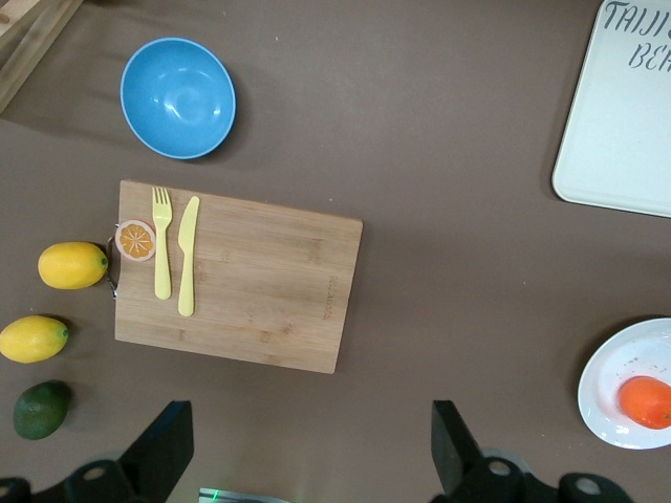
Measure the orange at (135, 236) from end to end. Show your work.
True span ~ 5.6 cm
Endpoints: (135, 220), (135, 260)
Span in pixels = 260 - 220 = 40 px
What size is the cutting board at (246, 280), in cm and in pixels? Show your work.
True span ~ 32.2 cm
Endpoints: (121, 260), (348, 297)
Span in pixels = sqrt((348 - 121)**2 + (297 - 260)**2) = 230 px
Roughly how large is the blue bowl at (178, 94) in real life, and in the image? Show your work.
True span ~ 13.3 cm
Endpoints: (138, 137), (217, 58)
Span in pixels = sqrt((217 - 138)**2 + (137 - 58)**2) = 112 px
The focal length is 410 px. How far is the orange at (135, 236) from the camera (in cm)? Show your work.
Distance from the camera = focal length * true span / span in pixels = 410 * 5.6 / 40 = 57.4 cm
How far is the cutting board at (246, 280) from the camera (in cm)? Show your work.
Distance from the camera = focal length * true span / span in pixels = 410 * 32.2 / 230 = 57.4 cm
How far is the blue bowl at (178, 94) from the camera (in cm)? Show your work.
Distance from the camera = focal length * true span / span in pixels = 410 * 13.3 / 112 = 48.7 cm
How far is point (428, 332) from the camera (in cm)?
61.1
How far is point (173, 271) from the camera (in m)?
0.569
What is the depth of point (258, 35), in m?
0.506
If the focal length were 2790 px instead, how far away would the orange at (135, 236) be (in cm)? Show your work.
Distance from the camera = focal length * true span / span in pixels = 2790 * 5.6 / 40 = 390.6 cm
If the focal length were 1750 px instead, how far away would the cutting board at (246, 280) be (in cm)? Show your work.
Distance from the camera = focal length * true span / span in pixels = 1750 * 32.2 / 230 = 245.0 cm
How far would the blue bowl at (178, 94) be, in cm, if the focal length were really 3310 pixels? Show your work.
Distance from the camera = focal length * true span / span in pixels = 3310 * 13.3 / 112 = 393.1 cm
